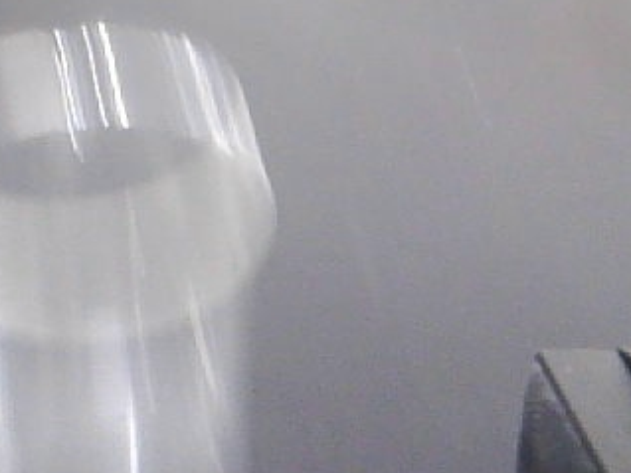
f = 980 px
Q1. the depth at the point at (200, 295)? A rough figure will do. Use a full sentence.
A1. The z-distance from the camera to the point at (200, 295) is 236 millimetres.

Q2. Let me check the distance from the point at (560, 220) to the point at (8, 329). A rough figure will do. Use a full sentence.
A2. The point at (560, 220) and the point at (8, 329) are 145 millimetres apart.

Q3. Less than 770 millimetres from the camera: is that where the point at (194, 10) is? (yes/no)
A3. yes

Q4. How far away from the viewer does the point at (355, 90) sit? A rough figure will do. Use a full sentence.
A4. From where the picture was taken, the point at (355, 90) is about 314 millimetres away.

